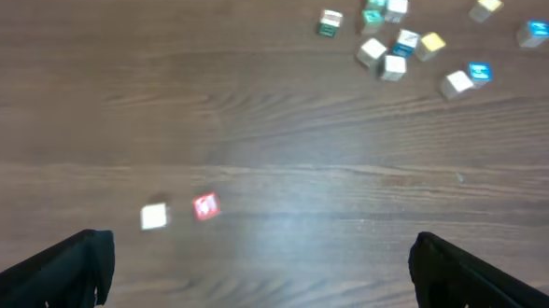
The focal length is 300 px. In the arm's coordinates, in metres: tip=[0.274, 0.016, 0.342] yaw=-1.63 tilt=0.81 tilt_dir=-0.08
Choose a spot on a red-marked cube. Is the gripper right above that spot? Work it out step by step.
Red-marked cube: pixel (206, 206)
Where the gripper would land: (245, 251)
Gap right in the image ≈ -0.055 m
Gap up in the image ≈ 0.057 m
Image right, in the arm's axes = (cos(yaw), sin(yaw)) = (cos(-1.63), sin(-1.63)) = (-0.059, -0.998)
Image up, in the arm's axes = (-sin(yaw), cos(yaw)) = (0.998, -0.059)
Move = gap right × image right + gap up × image up = -0.055 × (-0.059, -0.998) + 0.057 × (0.998, -0.059) = (0.060, 0.052) m
Target = tip + move = (0.274, 0.016) + (0.060, 0.052) = (0.334, 0.068) m
Distance to move = √(0.060² + 0.052²) = 0.079 m
Lined up (within 0.02 m)? 0.079 ≥ 0.02, so no
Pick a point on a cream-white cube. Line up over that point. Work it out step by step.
Cream-white cube: pixel (154, 217)
Where the gripper would land: (245, 251)
Gap right in the image ≈ -0.125 m
Gap up in the image ≈ 0.043 m
Image right, in the arm's axes = (cos(yaw), sin(yaw)) = (cos(-1.63), sin(-1.63)) = (-0.059, -0.998)
Image up, in the arm's axes = (-sin(yaw), cos(yaw)) = (0.998, -0.059)
Move = gap right × image right + gap up × image up = -0.125 × (-0.059, -0.998) + 0.043 × (0.998, -0.059) = (0.050, 0.122) m
Target = tip + move = (0.274, 0.016) + (0.050, 0.122) = (0.324, 0.138) m
Distance to move = √(0.050² + 0.122²) = 0.132 m
Lined up before the move (within 0.02 m)? 0.132 ≥ 0.02, so no
